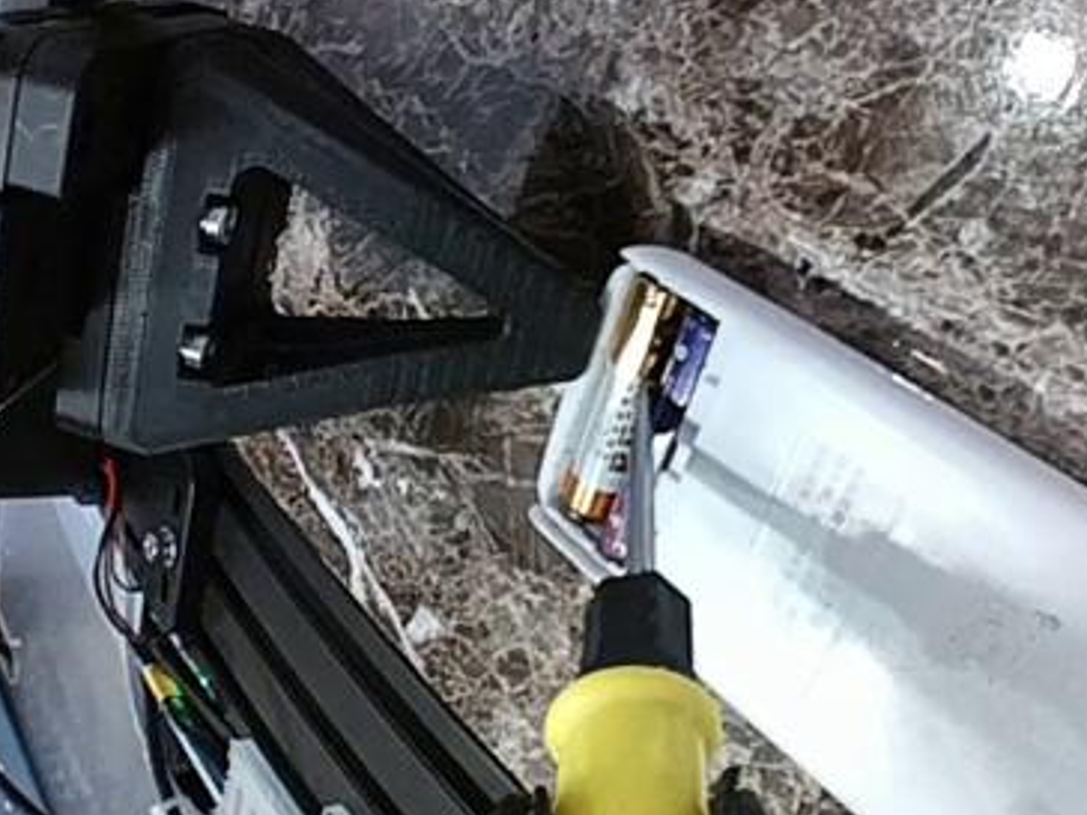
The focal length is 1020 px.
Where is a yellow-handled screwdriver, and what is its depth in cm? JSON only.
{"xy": [631, 732], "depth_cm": 9.5}
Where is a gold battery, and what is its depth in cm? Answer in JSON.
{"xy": [598, 473], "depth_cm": 16.8}
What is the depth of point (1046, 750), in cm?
10.7
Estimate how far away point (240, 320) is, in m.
0.159
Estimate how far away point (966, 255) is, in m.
0.138
